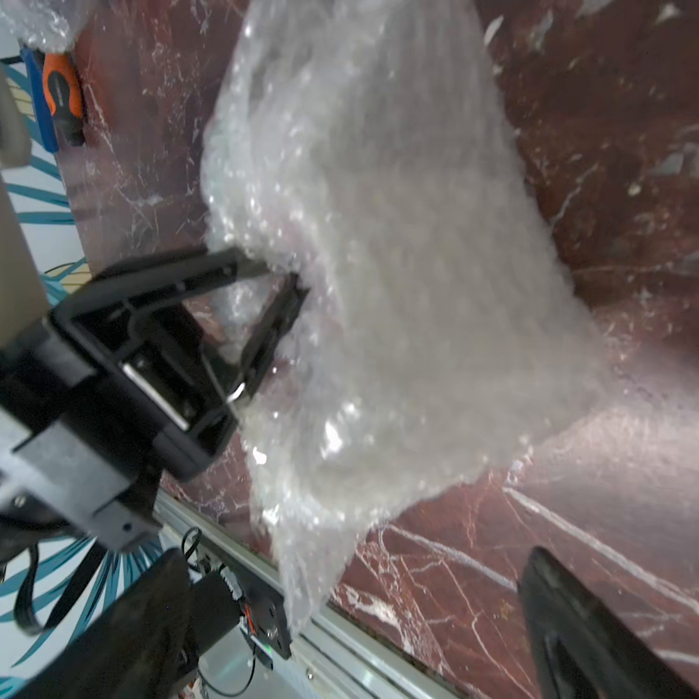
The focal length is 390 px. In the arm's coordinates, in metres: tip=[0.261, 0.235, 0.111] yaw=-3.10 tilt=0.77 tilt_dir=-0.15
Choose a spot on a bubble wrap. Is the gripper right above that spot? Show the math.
Bubble wrap: at (45, 25)
Where the gripper would land: (523, 412)
Gap right in the picture ~ -0.328 m
Gap up in the picture ~ 0.185 m
Picture right, in the arm's axes = (cos(yaw), sin(yaw)) = (cos(-3.10), sin(-3.10)) = (-0.999, -0.042)
Picture up, in the arm's axes = (-sin(yaw), cos(yaw)) = (0.042, -0.999)
Move = gap right * picture right + gap up * picture up = -0.328 * (-0.999, -0.042) + 0.185 * (0.042, -0.999) = (0.335, -0.171) m
Target = tip + move = (0.261, 0.235) + (0.335, -0.171) = (0.596, 0.064) m
Distance to move = sqrt(0.335**2 + (-0.171)**2) = 0.376 m
Lined up (within 0.02 m)? 0.376 >= 0.02, so no
